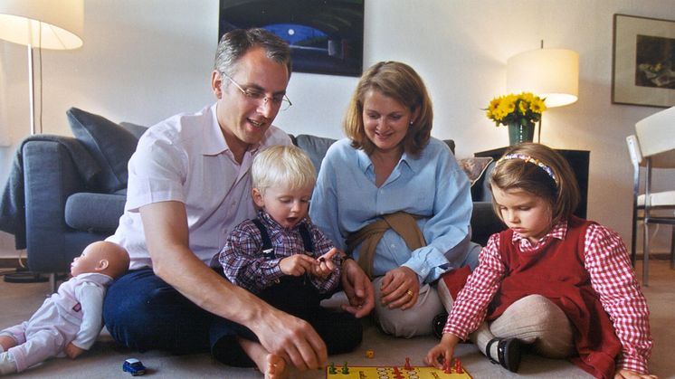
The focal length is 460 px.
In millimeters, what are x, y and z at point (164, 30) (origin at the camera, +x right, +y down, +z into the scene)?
(-1041, -957, 2736)

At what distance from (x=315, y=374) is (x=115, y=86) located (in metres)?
2.31

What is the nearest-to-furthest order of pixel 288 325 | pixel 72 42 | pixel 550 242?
pixel 288 325, pixel 550 242, pixel 72 42

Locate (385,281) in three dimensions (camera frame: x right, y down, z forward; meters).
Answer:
(0.14, 0.27, 1.33)

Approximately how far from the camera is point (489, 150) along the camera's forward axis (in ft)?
10.00

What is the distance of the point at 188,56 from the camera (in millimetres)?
2775

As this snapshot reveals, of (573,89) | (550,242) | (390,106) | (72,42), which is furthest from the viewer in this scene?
(573,89)

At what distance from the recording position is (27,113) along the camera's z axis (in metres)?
2.60

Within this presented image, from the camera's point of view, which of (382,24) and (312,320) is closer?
(312,320)

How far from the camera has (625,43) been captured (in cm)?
338

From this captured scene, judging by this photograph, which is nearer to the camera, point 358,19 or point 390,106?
point 390,106

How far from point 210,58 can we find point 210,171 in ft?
5.98

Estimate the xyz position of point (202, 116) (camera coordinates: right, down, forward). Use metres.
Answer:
(-0.37, -0.20, 1.26)

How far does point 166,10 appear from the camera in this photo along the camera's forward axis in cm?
274

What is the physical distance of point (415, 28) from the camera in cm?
308

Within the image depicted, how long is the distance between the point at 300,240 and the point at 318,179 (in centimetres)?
36

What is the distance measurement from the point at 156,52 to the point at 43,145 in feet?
3.59

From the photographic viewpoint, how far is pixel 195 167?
1.20 metres

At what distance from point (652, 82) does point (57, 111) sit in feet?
13.4

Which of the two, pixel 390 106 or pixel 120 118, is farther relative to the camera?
pixel 120 118

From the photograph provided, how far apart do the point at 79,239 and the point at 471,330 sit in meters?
1.59

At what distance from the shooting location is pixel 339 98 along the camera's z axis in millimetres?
2988

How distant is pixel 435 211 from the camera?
1555mm
